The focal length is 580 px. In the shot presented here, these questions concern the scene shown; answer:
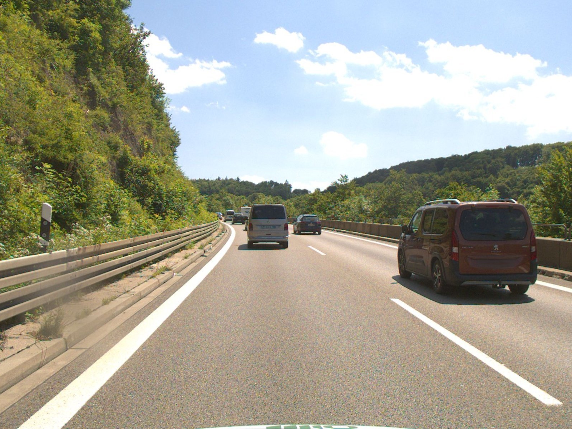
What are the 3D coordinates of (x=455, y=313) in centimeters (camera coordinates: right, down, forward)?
(269, 150, 918)

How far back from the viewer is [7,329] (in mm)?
6744

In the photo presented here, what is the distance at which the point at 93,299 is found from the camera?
936 cm

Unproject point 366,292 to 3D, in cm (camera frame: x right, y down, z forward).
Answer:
(160, 147, 1147)

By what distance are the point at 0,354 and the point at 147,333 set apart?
6.77 feet

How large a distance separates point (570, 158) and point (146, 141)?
27500mm

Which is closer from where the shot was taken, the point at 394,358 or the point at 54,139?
the point at 394,358

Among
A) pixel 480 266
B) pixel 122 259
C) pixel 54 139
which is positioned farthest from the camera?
pixel 54 139

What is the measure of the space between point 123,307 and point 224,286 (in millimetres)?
3512

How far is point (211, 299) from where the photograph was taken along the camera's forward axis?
1040cm

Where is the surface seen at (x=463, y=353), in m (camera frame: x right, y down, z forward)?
(2.00, 1.49, 6.50)

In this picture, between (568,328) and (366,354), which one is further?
(568,328)

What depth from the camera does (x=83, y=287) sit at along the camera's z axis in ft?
30.6

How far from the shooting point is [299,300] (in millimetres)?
10364

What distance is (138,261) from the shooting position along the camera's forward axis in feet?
44.4

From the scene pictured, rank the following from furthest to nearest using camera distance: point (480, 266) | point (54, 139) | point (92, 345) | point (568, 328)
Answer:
point (54, 139)
point (480, 266)
point (568, 328)
point (92, 345)

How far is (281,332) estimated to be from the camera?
25.1ft

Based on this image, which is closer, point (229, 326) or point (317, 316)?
point (229, 326)

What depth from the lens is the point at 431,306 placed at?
9.91 metres

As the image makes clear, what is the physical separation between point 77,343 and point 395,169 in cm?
6699

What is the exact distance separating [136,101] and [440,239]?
114 ft

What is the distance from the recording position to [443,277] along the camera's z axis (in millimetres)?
11290

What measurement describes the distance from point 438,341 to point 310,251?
674 inches
